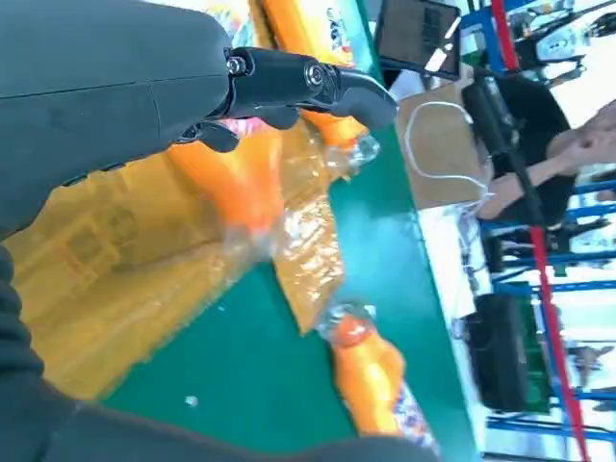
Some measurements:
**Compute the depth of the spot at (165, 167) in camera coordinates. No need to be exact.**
Measured from the camera, the spot at (165, 167) is 30 centimeters away.

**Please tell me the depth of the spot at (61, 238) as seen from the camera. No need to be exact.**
From the viewpoint of this photo, the spot at (61, 238) is 24 centimeters away.

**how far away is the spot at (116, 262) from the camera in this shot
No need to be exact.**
The spot at (116, 262) sits 26 centimeters from the camera.

